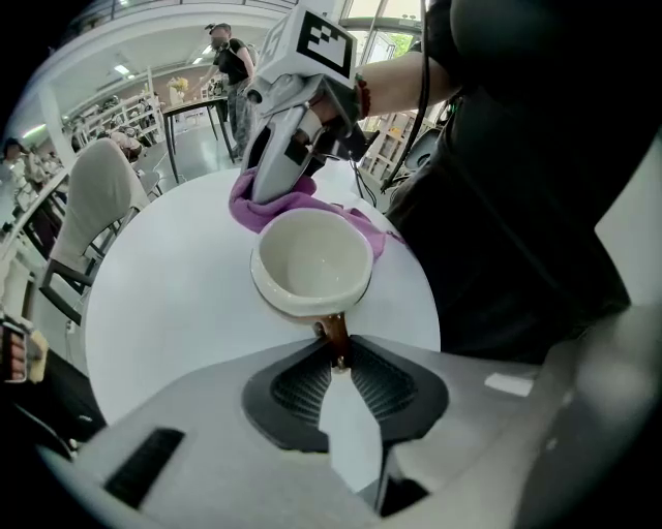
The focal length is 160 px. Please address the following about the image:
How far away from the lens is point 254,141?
123 millimetres

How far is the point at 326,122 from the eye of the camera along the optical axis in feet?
0.440

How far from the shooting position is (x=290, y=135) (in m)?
0.107

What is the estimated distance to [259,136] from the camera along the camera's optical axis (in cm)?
12.2

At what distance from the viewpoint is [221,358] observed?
11.6cm

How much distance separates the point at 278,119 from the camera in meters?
0.100

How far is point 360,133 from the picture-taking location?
0.167 metres

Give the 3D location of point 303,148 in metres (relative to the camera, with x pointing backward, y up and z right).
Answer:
(-0.123, 0.103, -0.029)

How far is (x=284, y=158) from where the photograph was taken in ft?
0.380

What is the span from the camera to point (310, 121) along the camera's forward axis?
115 millimetres
